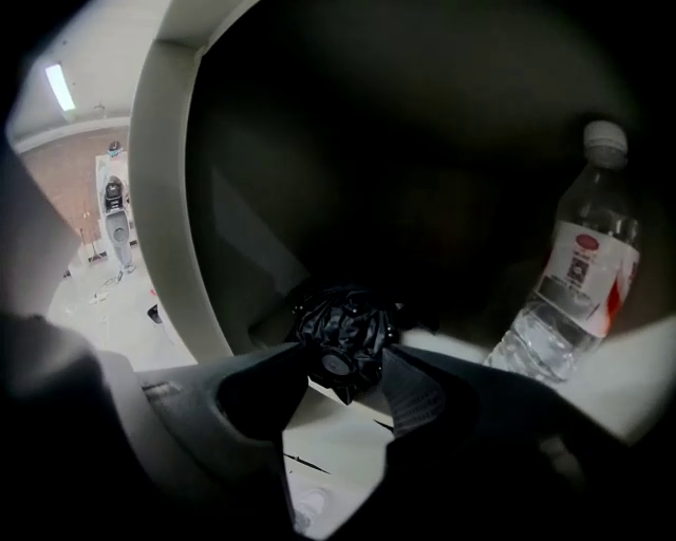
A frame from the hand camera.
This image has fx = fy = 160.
Q: Depth estimate for the point at x=329, y=357, please. Give it in centimetres. Leave out the unit.
A: 10.0
Q: Judging by depth only, is the point at x=236, y=325 nearer to the viewer than the point at x=224, y=247?
A: No.
Q: For this image, determine the depth of the point at x=288, y=219. Give it in centimetres. Leave out the unit.
A: 15.6
Q: How far from the camera would you say the point at x=336, y=391 is, in centimetres? Leave out the unit.
A: 10.2
